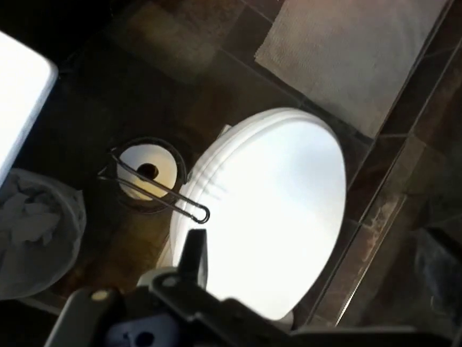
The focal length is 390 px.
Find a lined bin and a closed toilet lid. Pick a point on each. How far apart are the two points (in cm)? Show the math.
Lined bin: at (24, 240), depth: about 97.2 cm
Closed toilet lid: at (281, 214), depth: about 84.8 cm
Difference across the image: about 62.7 cm
Depth difference = 97.2 - 84.8 = 12.4 cm
Distance = sqrt(difference across the image^2 + depth difference^2) = sqrt(62.7^2 + 12.4^2) = 63.9 cm
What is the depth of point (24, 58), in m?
0.267
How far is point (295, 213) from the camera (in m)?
0.858
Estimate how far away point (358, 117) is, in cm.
128.9
